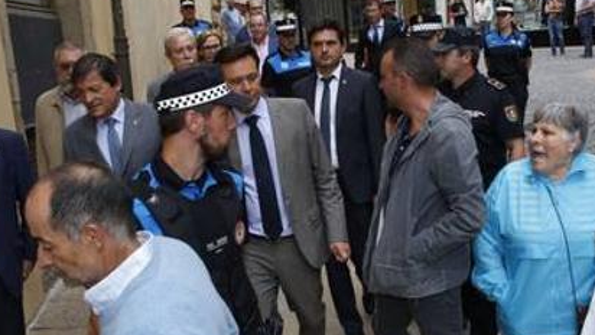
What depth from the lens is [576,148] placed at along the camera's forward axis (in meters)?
3.09

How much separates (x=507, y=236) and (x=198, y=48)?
515cm

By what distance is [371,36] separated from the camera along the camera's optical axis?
31.9 feet

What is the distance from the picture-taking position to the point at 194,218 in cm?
270

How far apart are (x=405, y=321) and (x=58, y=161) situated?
9.05ft

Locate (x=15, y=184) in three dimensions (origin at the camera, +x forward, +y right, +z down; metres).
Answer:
(4.25, -1.51, 0.10)

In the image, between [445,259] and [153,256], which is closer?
[153,256]

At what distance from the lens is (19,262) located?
4264 millimetres

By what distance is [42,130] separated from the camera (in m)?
5.33

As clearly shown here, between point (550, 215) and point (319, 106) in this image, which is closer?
point (550, 215)

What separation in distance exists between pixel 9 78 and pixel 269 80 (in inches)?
95.8

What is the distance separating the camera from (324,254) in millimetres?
4252

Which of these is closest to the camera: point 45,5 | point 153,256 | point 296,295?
point 153,256

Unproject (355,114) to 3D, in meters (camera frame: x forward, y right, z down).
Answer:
(5.18, 0.40, -0.35)

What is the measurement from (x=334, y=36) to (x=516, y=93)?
299cm

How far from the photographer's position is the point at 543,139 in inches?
121

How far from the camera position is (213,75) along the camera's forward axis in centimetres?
288

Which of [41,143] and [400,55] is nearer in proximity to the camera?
[400,55]

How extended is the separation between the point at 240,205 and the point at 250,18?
6.94 metres

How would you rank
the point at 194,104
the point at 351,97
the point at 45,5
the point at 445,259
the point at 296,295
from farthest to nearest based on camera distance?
1. the point at 45,5
2. the point at 351,97
3. the point at 296,295
4. the point at 445,259
5. the point at 194,104

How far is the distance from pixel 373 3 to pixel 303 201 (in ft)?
23.2

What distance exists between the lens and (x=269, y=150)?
4094 mm

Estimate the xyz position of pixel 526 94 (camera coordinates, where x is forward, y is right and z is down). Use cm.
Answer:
(814, 248, -79)
